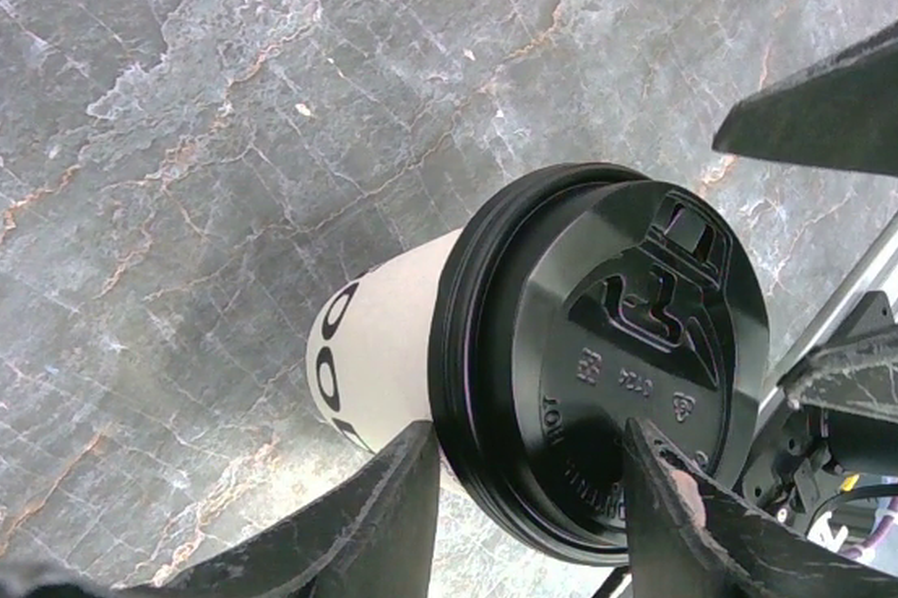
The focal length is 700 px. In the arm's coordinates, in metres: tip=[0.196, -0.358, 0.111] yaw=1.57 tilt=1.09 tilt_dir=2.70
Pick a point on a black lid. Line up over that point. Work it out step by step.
Black lid: pixel (600, 327)
Where the gripper would land: (528, 437)
Error right in the image ~ 0.008 m
Error up in the image ~ 0.022 m
Image right, in the arm's axes = (cos(yaw), sin(yaw)) = (cos(1.57), sin(1.57)) = (0.001, 1.000)
Image up, in the arm's axes = (-sin(yaw), cos(yaw)) = (-1.000, 0.001)
Move = error right * image right + error up * image up = 0.008 * (0.001, 1.000) + 0.022 * (-1.000, 0.001) = (-0.022, 0.008) m
Goal = tip + move = (0.196, -0.358) + (-0.022, 0.008) = (0.174, -0.350) m
Distance to move = sqrt((-0.022)**2 + 0.008**2) = 0.023 m
Lined up already (within 0.02 m)? 0.023 >= 0.02, so no
